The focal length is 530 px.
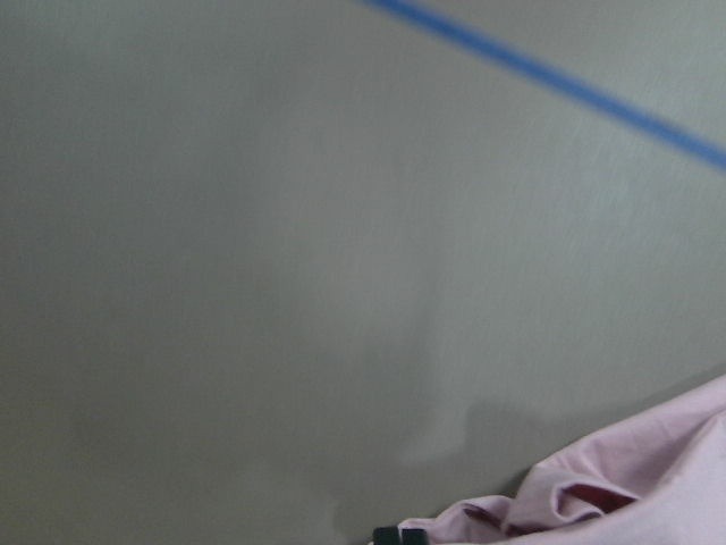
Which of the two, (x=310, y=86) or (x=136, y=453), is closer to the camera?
(x=136, y=453)

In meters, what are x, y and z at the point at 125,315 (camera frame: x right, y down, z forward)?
(-0.091, 0.015, 0.202)

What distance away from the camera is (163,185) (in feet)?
0.69

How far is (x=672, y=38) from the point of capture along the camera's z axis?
24.5 centimetres

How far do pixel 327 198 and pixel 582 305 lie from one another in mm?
114

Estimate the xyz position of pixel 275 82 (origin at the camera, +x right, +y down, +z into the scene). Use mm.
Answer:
(-38, -82, 224)

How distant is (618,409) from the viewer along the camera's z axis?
0.21m

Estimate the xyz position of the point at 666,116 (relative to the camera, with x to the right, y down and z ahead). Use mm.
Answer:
(137, -72, 238)

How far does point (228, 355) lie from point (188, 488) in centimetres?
5.0

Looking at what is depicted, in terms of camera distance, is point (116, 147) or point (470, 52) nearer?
point (116, 147)

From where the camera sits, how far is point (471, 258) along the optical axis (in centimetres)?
21.6

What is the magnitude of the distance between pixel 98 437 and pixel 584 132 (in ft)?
0.77

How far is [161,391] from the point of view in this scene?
20.0 cm

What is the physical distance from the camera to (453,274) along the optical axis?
0.21 meters

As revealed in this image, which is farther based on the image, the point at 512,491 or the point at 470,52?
the point at 470,52

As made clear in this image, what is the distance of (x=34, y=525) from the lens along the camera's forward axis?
188mm

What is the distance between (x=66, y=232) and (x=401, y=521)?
0.17 metres

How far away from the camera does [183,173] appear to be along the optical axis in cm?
21.3

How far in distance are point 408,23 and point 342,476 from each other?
0.20 meters

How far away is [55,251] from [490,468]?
0.616 feet

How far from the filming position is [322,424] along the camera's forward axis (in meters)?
0.20
